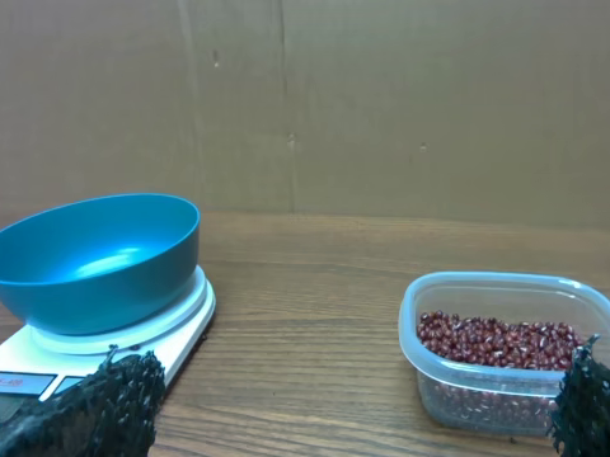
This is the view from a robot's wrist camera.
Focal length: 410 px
In this image, would the white scale @ (x=42, y=361) be right or left of the container @ (x=486, y=399)?
left
i'm wondering: would 10 in forward take the fingertips past the white scale @ (x=42, y=361)? True or false?
true
Is the blue bowl @ (x=104, y=240) hovering to the left of the claw? True or false?
true
Which way, closer to the camera or farther from it, must the blue bowl @ (x=104, y=240) be carried to arrive at the container @ (x=486, y=399)?
closer
In the picture, does the path from the white scale @ (x=42, y=361) to the blue bowl @ (x=104, y=240) go down or up?
up
To bring the container @ (x=486, y=399) over to the blue bowl @ (x=104, y=240), does the robot need to move it down or up in the image?
up
